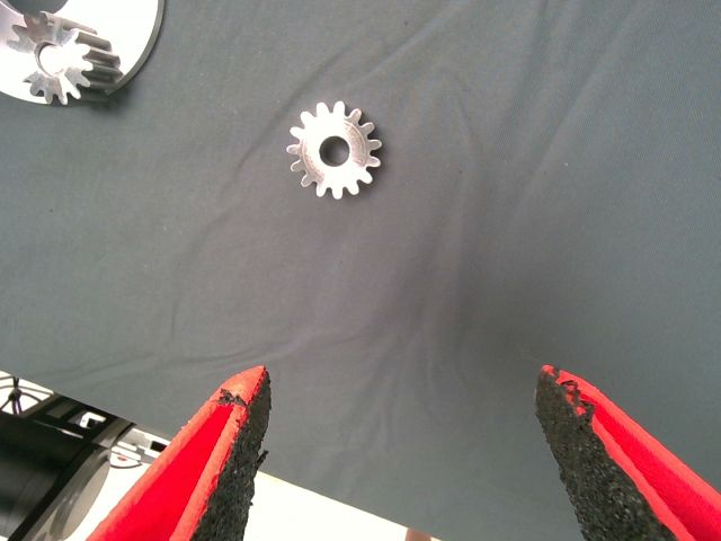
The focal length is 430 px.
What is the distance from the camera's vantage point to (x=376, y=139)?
0.250m

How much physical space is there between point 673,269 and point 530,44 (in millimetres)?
163

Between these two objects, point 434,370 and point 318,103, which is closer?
point 318,103

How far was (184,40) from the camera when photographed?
0.236m

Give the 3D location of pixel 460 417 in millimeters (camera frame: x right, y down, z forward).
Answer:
(66, 109, 306)

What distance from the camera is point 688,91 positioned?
0.774 ft

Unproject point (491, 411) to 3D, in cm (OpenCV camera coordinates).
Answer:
(8.8, 10.4, 30.4)

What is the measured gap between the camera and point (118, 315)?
29.1 centimetres

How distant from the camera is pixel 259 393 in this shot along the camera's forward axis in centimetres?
8.5

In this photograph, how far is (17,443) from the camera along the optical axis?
0.526 metres

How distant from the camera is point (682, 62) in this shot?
23.2 centimetres

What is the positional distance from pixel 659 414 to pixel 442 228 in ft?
0.670

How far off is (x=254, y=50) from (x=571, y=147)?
18.7cm

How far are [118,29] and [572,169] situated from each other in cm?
26.6

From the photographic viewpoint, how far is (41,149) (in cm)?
25.9

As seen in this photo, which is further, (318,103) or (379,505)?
(379,505)

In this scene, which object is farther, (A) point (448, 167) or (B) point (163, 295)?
(B) point (163, 295)

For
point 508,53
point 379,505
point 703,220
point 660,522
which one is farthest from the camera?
point 379,505

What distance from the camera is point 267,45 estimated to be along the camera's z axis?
23.6cm

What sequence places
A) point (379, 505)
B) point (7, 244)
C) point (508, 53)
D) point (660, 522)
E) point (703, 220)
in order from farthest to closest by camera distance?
point (379, 505)
point (7, 244)
point (703, 220)
point (508, 53)
point (660, 522)

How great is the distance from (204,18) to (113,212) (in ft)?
0.422

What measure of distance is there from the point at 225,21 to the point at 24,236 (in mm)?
188

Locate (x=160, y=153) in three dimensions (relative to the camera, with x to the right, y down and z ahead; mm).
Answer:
(-123, -66, 256)
